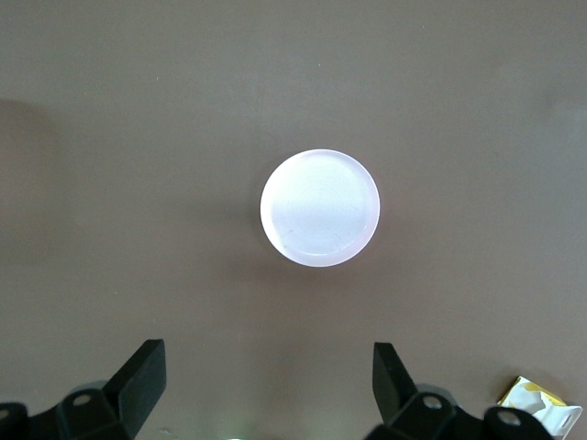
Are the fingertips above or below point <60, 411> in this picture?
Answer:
In the picture, the fingertips are above point <60, 411>.
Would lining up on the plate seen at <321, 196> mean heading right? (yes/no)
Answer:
Yes
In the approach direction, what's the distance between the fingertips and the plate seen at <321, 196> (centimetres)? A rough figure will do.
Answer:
Estimated 41 cm.
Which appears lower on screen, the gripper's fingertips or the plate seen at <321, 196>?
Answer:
The gripper's fingertips are lower in the photo.
